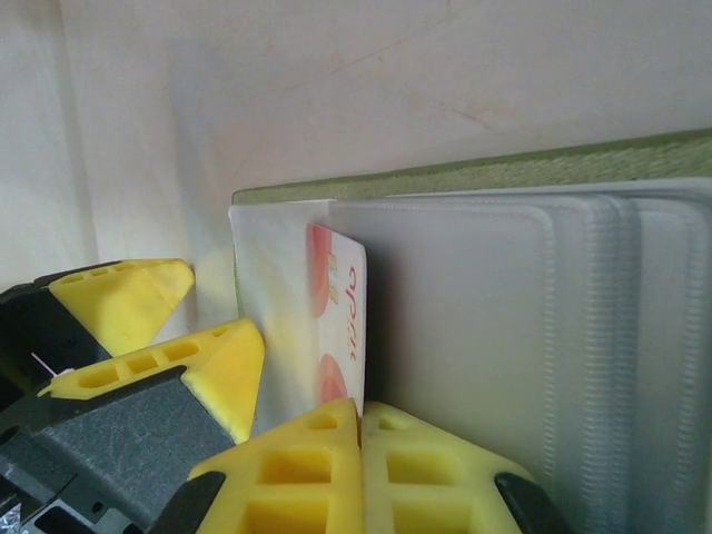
Measured point to point, the surface at [550, 168] and the surface at [274, 75] are 9.8 cm apart.
The estimated depth of the surface at [274, 75] from the camera is 13.6 cm.
Going straight from the surface at [257, 276] to the surface at [90, 334] covers 11.0 cm.
The camera sees the surface at [90, 334] at a depth of 21.2 cm.
Between the surface at [520, 96] and the surface at [45, 511], the object deeper in the scene is the surface at [45, 511].
The surface at [694, 75] has a depth from the camera of 5.3 cm.
Of the surface at [257, 276] and the surface at [550, 168], the shallower in depth is the surface at [550, 168].
